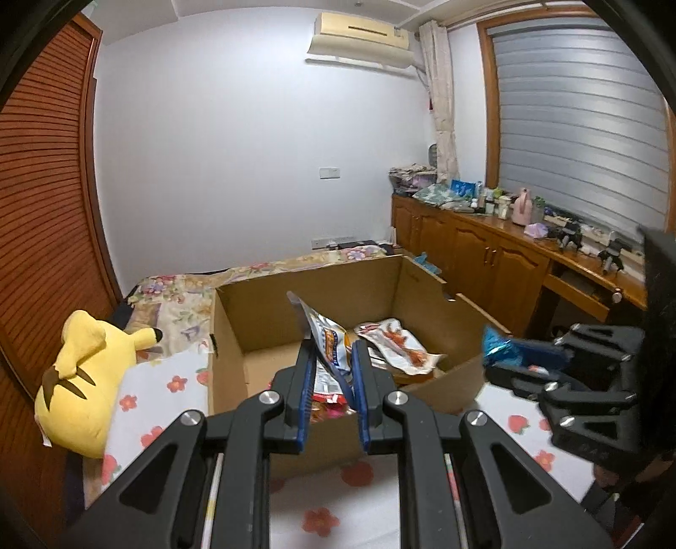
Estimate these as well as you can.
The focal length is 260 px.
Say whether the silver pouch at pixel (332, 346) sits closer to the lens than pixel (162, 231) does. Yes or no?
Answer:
Yes
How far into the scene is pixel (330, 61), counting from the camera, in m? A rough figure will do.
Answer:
Its depth is about 1.54 m.
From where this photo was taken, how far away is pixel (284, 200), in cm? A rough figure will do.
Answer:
196 cm from the camera.
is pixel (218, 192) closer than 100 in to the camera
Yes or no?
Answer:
Yes
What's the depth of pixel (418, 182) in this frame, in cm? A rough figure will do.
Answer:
Around 195 cm.
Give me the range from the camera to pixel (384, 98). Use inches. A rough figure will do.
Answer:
Roughly 72 in.
